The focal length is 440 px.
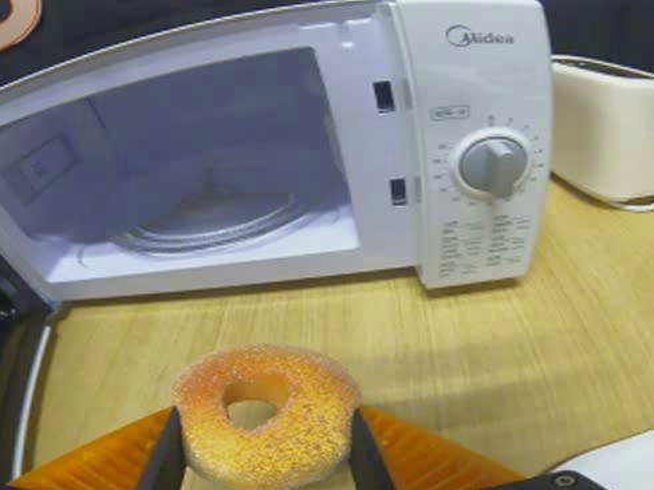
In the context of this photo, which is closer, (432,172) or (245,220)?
(432,172)

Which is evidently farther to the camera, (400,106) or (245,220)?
(245,220)

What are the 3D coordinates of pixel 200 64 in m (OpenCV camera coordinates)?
(-0.061, -0.107, 0.200)

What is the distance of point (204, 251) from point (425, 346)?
185 mm

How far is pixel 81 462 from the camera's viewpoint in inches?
3.46

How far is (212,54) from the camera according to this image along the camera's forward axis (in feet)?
0.646

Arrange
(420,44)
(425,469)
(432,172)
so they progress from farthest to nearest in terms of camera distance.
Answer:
1. (432,172)
2. (420,44)
3. (425,469)

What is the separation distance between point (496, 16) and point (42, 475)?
253 millimetres

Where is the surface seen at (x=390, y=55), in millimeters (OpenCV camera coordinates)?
(33, -103, 190)

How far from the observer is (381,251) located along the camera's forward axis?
291mm

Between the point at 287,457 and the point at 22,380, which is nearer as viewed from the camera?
the point at 287,457

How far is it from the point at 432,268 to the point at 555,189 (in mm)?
198

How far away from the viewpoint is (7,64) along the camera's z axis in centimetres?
61.5

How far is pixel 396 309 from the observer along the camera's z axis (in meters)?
0.291

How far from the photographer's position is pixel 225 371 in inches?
5.95

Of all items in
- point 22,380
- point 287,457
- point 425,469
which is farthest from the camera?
point 22,380

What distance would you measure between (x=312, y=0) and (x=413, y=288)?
52.9cm

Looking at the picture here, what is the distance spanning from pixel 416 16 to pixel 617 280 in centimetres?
25.1

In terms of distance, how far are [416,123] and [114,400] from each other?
27.9cm

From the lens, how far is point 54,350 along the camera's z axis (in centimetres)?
31.4

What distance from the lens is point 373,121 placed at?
224 millimetres

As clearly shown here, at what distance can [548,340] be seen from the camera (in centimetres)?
24.8

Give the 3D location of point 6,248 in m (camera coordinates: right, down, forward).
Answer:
(-0.258, 0.000, 0.287)
